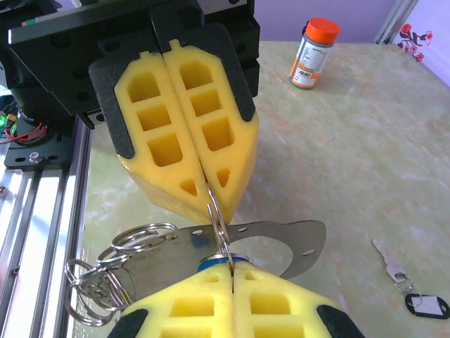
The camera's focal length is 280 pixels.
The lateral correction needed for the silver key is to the right.
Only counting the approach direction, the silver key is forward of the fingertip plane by 16 centimeters.
